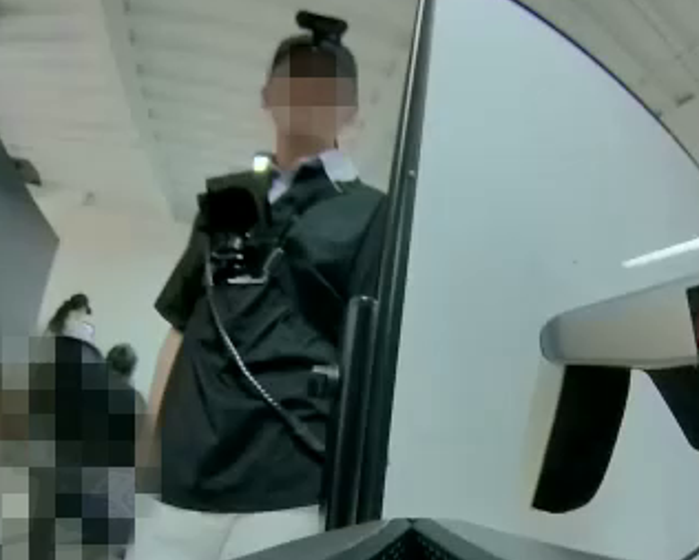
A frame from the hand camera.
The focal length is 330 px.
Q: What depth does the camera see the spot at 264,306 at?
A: Relative to the camera, the spot at 264,306 sits at a depth of 19.8 inches.
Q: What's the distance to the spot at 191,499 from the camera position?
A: Looking through the camera, the spot at 191,499 is about 17.1 inches away.
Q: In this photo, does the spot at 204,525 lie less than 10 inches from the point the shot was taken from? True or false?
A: false
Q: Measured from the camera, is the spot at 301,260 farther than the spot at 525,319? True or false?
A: true
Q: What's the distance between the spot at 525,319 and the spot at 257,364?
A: The real-world distance between the spot at 525,319 and the spot at 257,364 is approximately 14.4 inches.
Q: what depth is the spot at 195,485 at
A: The range from the camera to the spot at 195,485 is 17.2 inches.
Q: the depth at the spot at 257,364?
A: The depth of the spot at 257,364 is 18.6 inches.
